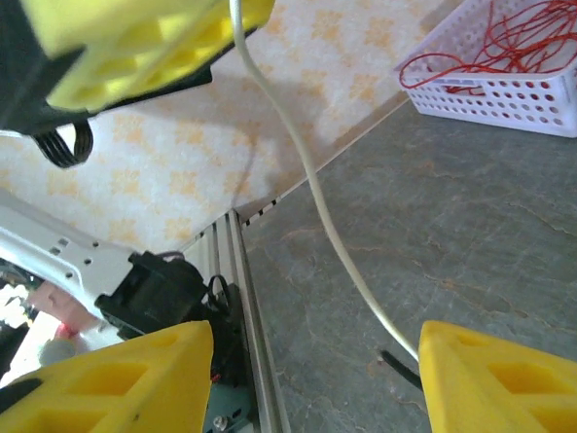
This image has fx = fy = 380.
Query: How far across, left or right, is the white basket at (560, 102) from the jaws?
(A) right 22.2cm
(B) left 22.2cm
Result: A
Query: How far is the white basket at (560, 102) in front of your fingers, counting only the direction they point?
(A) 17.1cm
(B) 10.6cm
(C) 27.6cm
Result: C
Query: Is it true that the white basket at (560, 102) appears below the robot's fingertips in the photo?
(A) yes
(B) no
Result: B
